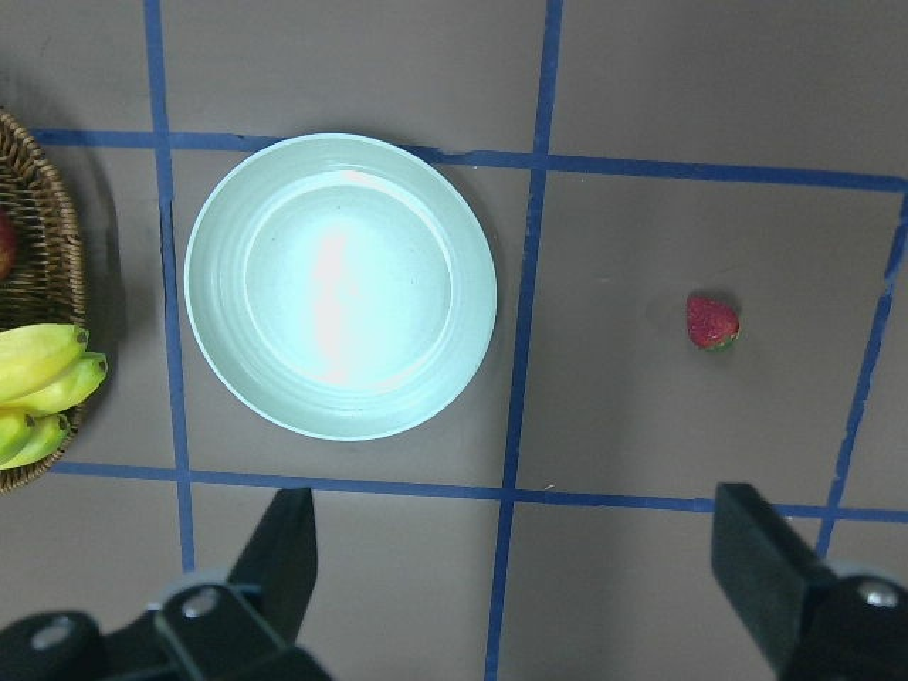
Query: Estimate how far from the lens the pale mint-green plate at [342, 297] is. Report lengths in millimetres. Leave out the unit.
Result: 433
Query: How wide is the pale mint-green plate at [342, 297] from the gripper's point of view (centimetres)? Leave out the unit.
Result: 19.3
